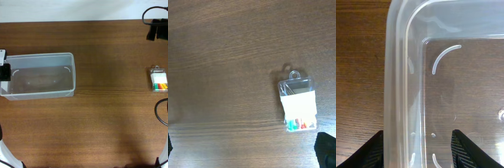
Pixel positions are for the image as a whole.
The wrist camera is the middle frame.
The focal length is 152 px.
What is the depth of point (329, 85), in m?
0.315
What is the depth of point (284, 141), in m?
0.350
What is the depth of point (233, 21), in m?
0.335
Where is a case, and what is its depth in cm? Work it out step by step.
Pixel: (299, 105)
Endpoints: (293, 70), (304, 129)
Apparent size = √((304 − 293)² + (129 − 70)²) = 60 px
True size ≈ 12.5 cm
Distance = focal length × true size / apparent size = 152 × 12.5 / 60 = 31.7 cm
